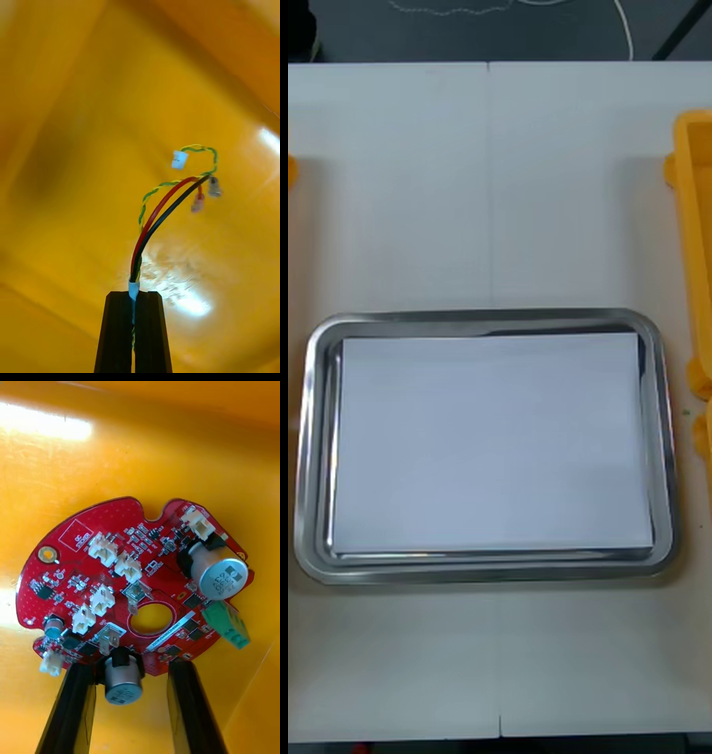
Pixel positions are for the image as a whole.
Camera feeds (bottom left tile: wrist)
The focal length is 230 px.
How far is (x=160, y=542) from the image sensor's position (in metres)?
0.08

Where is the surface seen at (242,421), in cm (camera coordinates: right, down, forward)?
(3.5, -4.6, 7.4)

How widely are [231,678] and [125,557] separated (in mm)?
97

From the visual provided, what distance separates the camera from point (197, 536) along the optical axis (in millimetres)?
81

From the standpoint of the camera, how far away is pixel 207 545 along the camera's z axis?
0.251 feet

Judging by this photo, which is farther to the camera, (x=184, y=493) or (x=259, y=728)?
(x=259, y=728)

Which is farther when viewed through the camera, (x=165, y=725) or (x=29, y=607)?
(x=165, y=725)

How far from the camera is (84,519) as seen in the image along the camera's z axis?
7.3 cm

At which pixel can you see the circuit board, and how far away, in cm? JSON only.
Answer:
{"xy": [134, 585], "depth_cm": 8.8}

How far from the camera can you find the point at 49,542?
0.247 feet

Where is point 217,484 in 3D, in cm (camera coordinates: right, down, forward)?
(3.0, -2.8, 8.3)

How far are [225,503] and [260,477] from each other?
0.01 meters

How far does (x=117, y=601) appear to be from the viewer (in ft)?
0.30

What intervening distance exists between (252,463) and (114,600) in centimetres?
6.9

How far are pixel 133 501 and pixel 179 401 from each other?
1.35 inches

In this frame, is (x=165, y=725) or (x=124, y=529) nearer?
(x=124, y=529)

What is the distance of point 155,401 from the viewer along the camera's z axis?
7.2 cm

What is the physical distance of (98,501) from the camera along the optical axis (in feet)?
0.28
